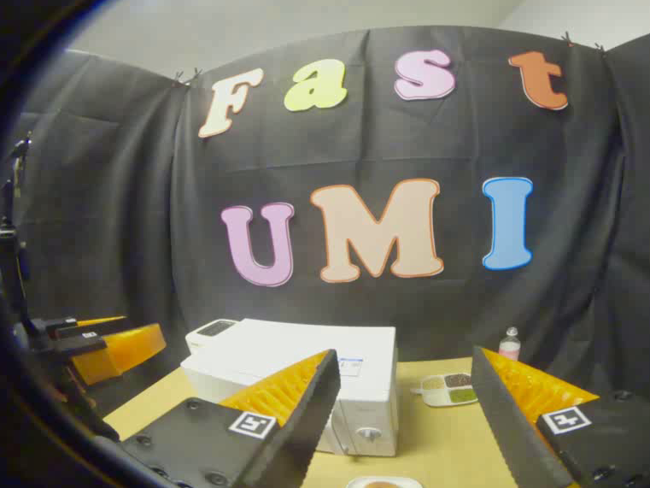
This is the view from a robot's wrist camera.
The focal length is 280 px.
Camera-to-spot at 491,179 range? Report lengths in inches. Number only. 25.1
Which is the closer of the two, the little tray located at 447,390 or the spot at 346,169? little tray located at 447,390
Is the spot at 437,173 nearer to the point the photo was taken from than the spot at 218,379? No
